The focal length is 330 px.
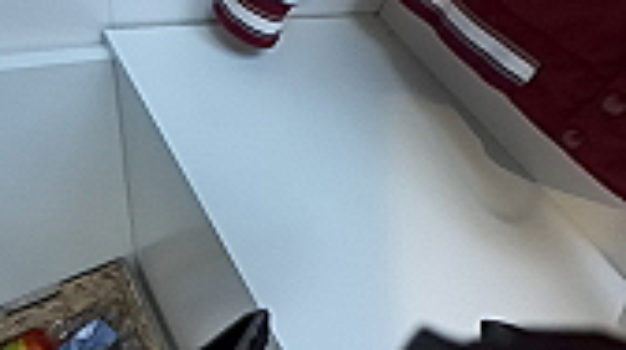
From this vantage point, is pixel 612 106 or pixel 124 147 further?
pixel 124 147

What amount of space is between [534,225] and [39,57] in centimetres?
52.1

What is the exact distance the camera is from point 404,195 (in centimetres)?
33.0

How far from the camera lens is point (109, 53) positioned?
0.309 metres

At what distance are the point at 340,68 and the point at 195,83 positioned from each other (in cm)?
18.1

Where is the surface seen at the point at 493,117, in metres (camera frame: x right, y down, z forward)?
(0.245, -0.089, 0.441)

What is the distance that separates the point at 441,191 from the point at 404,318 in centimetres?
15.0

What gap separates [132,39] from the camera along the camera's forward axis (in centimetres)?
31.4

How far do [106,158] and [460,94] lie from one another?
458 millimetres

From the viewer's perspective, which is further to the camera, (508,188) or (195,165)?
(508,188)

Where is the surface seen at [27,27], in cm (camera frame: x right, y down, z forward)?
(-23.6, -13.2, 27.9)

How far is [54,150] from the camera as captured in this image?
1.095 feet

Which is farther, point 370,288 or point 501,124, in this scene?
point 501,124

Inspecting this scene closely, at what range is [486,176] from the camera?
39.6 centimetres

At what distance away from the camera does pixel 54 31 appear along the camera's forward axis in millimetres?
291

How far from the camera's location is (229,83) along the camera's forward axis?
0.327 m

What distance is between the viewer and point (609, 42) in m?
0.252

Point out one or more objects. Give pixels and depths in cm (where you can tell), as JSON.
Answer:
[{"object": "white shelf", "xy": [355, 206], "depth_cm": 30.1}, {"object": "striped cuff", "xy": [251, 16], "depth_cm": 30.6}, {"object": "woven basket", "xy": [80, 303]}]
